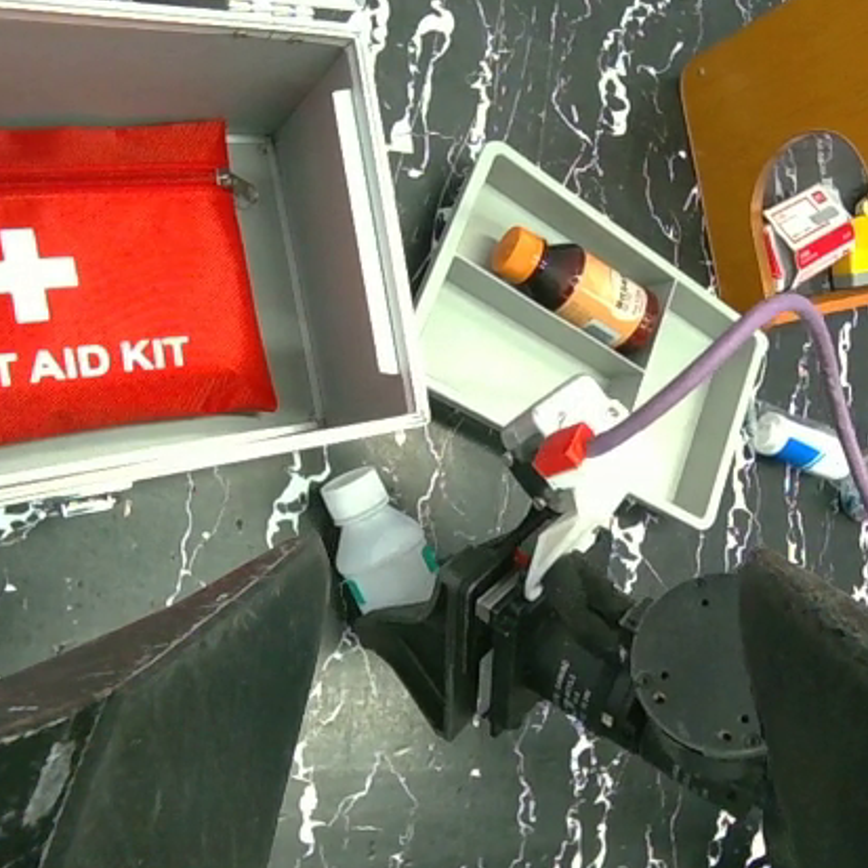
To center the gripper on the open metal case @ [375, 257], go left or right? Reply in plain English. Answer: Left.
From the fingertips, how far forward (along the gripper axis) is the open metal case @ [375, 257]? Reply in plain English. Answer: 189 mm ahead.
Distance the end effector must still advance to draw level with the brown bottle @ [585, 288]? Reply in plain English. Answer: 287 mm in the pointing direction.
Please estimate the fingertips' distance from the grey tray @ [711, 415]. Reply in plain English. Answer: Close to 429 mm.
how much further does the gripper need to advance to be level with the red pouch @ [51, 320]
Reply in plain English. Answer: Around 167 mm to go.
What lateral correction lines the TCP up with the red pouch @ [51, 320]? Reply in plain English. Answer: Probably 194 mm to the left.
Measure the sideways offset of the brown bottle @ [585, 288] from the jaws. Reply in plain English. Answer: Looks like 26 mm to the right.
